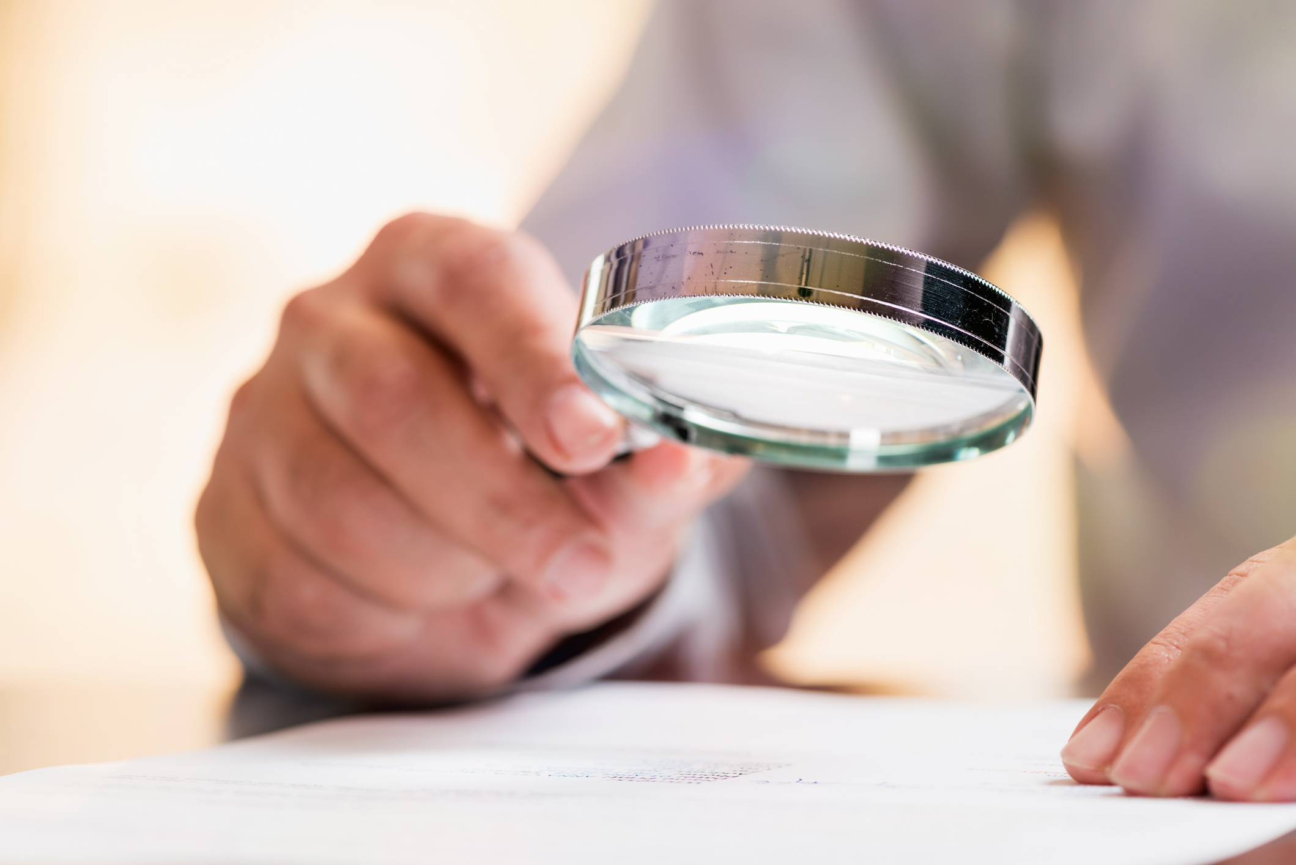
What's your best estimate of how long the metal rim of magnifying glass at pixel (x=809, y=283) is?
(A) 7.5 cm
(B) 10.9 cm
(A) 7.5 cm
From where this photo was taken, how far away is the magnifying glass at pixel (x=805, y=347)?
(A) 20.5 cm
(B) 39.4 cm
(A) 20.5 cm
